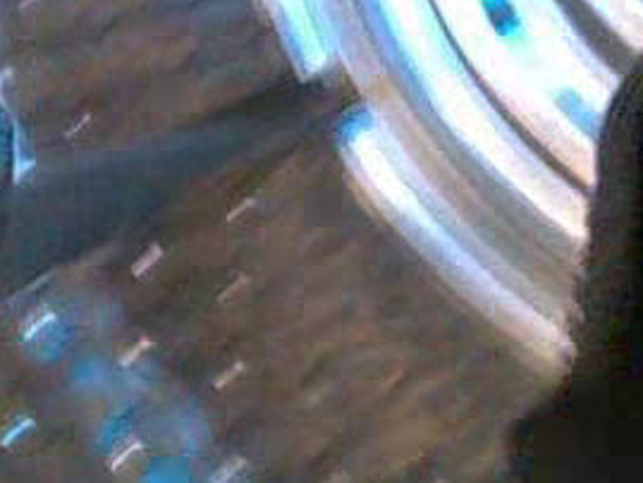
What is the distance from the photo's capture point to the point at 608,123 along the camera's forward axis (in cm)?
11.1

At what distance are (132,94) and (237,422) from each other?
0.16 m

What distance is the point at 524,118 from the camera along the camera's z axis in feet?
1.71

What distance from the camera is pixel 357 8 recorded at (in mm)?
510

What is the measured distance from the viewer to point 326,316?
47.9cm

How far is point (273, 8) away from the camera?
0.50 metres

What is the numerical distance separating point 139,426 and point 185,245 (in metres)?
0.09

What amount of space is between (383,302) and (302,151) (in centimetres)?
8.7

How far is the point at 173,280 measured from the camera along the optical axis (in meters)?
0.45

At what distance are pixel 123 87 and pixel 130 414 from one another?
152mm

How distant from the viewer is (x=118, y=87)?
44.4cm

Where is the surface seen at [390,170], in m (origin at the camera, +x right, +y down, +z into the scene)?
(0.036, -0.038, 0.520)

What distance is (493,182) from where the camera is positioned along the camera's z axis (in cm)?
52.4

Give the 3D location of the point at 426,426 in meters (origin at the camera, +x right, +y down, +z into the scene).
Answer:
(0.047, 0.084, 0.466)

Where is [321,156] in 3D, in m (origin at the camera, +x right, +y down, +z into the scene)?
(-0.001, -0.045, 0.510)

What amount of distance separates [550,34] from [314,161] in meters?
0.14

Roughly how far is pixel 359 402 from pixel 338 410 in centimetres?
1.1

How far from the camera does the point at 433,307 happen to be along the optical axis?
0.50m
